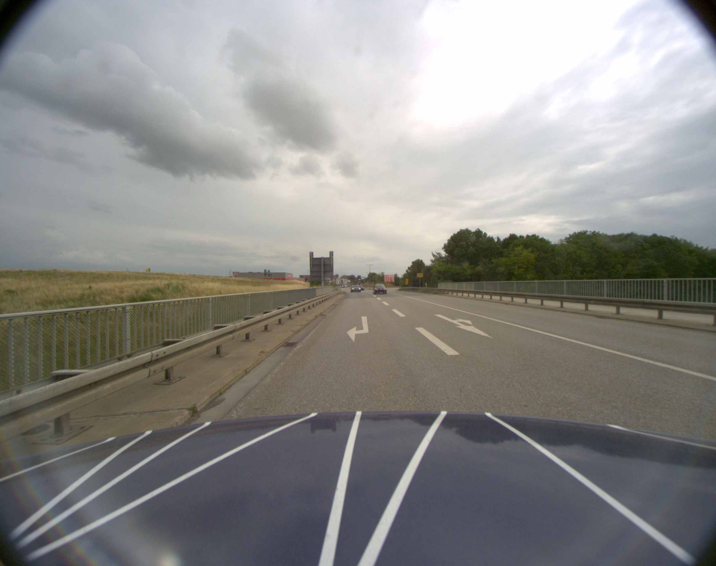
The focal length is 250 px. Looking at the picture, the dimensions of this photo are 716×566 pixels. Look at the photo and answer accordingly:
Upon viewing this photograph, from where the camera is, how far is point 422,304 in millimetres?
16440

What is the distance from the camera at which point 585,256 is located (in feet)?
119

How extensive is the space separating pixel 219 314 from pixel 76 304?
4093 centimetres

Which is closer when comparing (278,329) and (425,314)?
(278,329)

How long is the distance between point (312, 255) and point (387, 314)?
2847 centimetres

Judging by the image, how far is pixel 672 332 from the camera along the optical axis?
22.6ft

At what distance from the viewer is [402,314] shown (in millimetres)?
11990

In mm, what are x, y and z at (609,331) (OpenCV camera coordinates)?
(7110, 1294, 7143)

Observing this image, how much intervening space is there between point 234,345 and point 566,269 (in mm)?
44899

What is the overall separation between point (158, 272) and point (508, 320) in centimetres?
7698

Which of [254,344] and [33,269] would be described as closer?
[254,344]

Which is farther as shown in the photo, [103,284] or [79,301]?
[103,284]

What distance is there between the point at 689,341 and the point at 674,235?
72.5 metres

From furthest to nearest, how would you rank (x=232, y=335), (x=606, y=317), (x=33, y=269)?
(x=33, y=269)
(x=606, y=317)
(x=232, y=335)

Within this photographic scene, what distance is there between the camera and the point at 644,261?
131 ft

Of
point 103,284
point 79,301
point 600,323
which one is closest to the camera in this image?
point 600,323

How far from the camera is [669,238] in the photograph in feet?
137

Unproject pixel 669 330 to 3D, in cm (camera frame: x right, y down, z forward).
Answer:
(876, 127, 709)

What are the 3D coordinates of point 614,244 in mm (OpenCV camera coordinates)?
(39718, -6475, 39207)

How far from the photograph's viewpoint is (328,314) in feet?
44.3

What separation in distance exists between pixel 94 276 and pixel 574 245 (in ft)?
275

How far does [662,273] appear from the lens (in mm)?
38262

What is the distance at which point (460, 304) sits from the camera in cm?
1574
